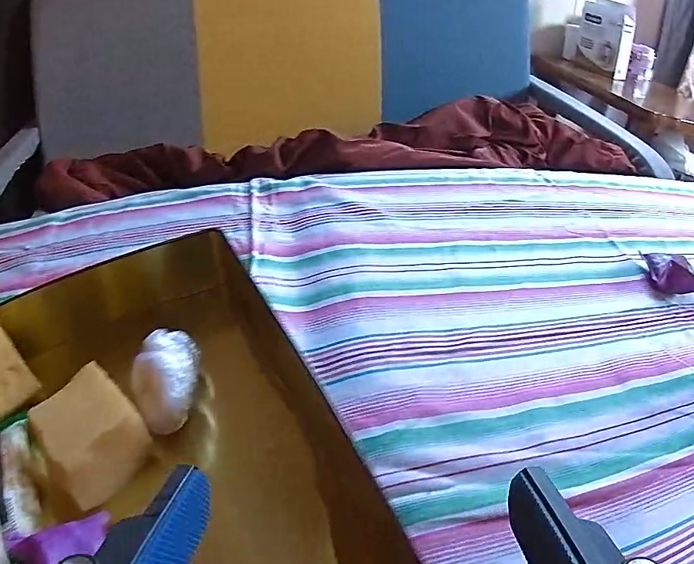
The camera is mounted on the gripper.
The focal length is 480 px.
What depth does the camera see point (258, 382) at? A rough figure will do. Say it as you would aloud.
Two hundred eighty-two millimetres.
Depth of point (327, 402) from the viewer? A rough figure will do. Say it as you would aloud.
Two hundred four millimetres.
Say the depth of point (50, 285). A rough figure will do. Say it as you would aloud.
Two hundred eighty-four millimetres.
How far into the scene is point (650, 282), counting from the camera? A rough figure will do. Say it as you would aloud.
Three hundred eighty-six millimetres.
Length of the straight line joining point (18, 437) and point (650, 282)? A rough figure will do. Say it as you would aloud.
Five hundred twenty-two millimetres.
